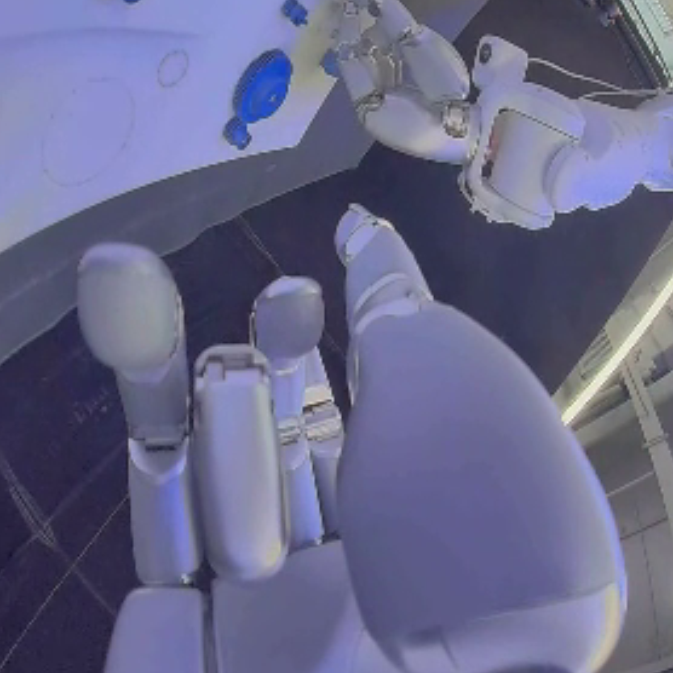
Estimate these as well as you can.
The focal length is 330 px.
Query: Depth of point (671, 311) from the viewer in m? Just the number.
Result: 2.141
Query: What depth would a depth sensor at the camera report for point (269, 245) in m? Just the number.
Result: 0.885
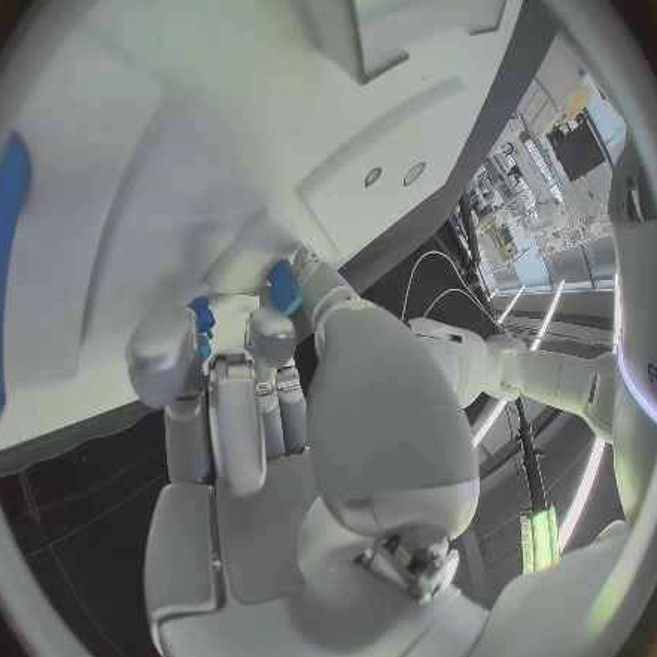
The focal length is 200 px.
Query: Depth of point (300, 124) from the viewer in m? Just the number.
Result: 0.062
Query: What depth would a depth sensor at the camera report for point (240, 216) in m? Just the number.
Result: 0.084
